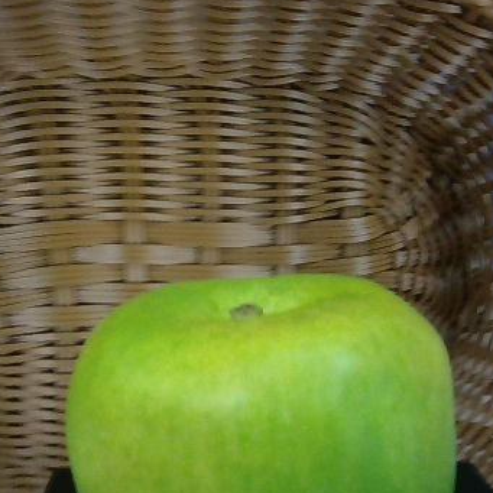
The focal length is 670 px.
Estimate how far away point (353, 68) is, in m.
0.281
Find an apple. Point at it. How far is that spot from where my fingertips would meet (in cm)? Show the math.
Where the fingertips would meet: pixel (260, 489), depth: about 16.0 cm
Apple: pixel (260, 424), depth: about 12.5 cm
Forward = object depth - fingertip depth = 12.5 - 16.0 = -3.5 cm
Right of the fingertips: about -0.3 cm
Down from the fingertips: about -2.5 cm
Straight-line distance = sqrt(forward^2 + right^2 + down^2) = sqrt((-3.5)^2 + (-0.3)^2 + (-2.5)^2) = 4.3 cm
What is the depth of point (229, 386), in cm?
12.6
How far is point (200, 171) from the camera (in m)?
0.283
